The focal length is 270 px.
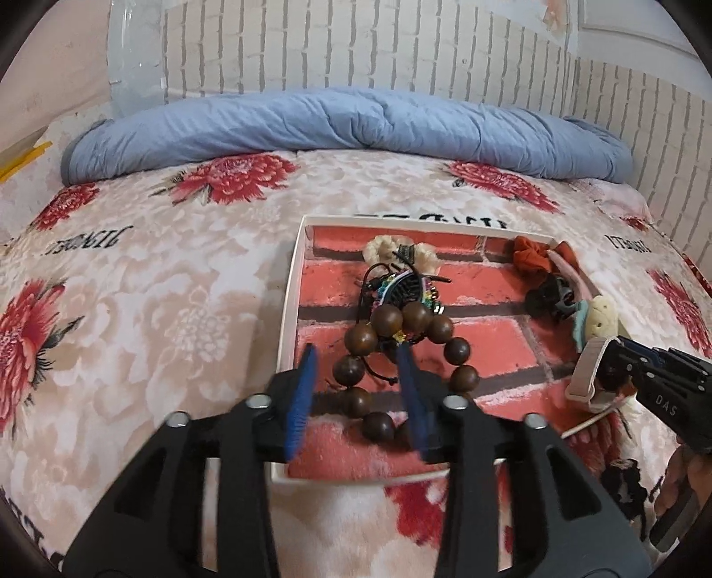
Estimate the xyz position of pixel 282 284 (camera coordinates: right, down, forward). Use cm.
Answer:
(-6.7, 0.1, 24.4)

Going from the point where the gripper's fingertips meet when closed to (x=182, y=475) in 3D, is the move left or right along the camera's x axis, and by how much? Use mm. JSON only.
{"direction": "left", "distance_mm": 41}

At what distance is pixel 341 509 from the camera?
0.114m

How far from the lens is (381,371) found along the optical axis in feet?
0.595

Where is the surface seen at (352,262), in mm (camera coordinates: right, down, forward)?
(-4, -21, 273)

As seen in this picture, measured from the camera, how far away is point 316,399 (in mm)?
163

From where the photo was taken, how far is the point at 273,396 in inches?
3.06

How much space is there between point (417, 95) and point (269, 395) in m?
0.875

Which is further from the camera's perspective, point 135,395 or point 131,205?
point 131,205

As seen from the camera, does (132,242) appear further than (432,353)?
Yes

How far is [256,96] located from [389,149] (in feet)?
1.272

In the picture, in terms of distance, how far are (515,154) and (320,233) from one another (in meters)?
0.650

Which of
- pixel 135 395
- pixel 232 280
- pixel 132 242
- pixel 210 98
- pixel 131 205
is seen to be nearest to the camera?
pixel 135 395

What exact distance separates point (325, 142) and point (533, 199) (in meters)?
0.487

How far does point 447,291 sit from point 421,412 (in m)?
0.194

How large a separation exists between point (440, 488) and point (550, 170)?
34.37 inches

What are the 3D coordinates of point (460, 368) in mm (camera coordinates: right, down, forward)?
(68, 56, 165)

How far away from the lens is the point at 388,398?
0.167 meters

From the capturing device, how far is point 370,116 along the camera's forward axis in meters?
0.559

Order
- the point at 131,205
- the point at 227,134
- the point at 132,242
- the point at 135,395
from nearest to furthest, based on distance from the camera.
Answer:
the point at 135,395, the point at 132,242, the point at 131,205, the point at 227,134

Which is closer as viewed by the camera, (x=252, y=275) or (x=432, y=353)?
(x=432, y=353)

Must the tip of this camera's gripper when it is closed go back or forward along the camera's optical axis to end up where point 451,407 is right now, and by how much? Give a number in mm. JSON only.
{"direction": "back", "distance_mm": 60}

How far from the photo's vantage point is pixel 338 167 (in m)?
0.496

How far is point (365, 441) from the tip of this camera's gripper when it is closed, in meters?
0.060

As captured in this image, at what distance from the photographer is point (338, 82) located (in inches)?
32.22

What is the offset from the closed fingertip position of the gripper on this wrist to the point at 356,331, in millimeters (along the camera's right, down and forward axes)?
(0, -7, 29)

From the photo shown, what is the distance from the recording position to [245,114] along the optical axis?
20.55 inches
